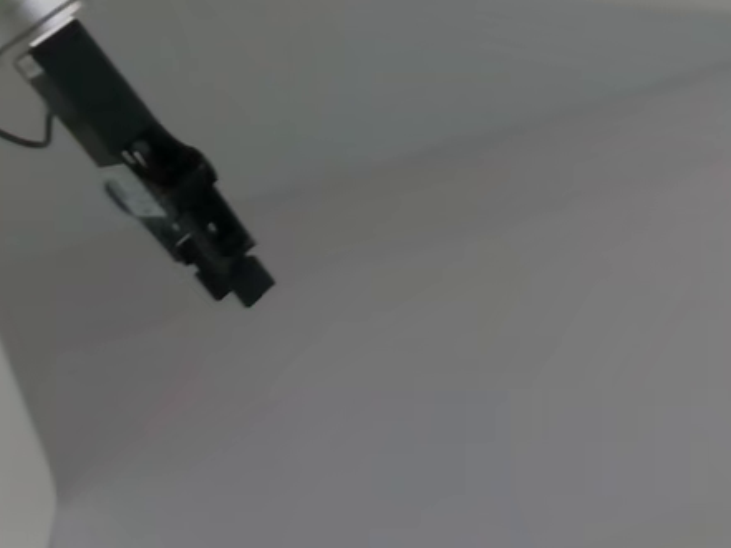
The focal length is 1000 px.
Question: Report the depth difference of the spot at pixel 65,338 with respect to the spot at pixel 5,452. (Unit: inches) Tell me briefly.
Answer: by 15.0 inches

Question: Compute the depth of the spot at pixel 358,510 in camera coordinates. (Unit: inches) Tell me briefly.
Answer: About 30.1 inches.

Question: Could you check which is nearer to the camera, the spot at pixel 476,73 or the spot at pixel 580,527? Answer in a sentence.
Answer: Pretty sure it's the spot at pixel 580,527.

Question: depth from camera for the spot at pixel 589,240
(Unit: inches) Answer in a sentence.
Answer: I'd say 42.2 inches.

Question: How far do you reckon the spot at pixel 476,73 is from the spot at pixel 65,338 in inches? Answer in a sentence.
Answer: That's roughly 26.7 inches.

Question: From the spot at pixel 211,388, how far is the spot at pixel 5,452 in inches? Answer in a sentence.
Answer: The distance is about 9.4 inches.

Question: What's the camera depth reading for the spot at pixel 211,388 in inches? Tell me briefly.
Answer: Looks like 38.2 inches.

